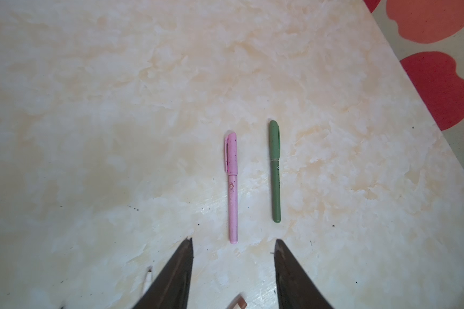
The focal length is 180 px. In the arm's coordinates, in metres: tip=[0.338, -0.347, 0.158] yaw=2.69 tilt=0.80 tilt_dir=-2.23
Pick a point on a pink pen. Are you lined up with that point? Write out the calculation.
Pink pen: at (232, 188)
Where the gripper would land, going straight down: (206, 224)
Offset right in the picture ≈ 0.031 m
Offset up in the picture ≈ 0.042 m
Picture right, in the arm's axes = (cos(yaw), sin(yaw)) = (cos(2.69), sin(2.69)) = (-0.900, 0.436)
Picture up, in the arm's axes = (-sin(yaw), cos(yaw)) = (-0.436, -0.900)
Move = offset right × picture right + offset up × picture up = 0.031 × (-0.900, 0.436) + 0.042 × (-0.436, -0.900) = (-0.046, -0.024) m
Goal = tip + move = (0.338, -0.347) + (-0.046, -0.024) = (0.292, -0.371) m
Distance to move = √((-0.046)² + (-0.024)²) = 0.052 m
Lined up (within 0.02 m)? 0.052 ≥ 0.02, so no
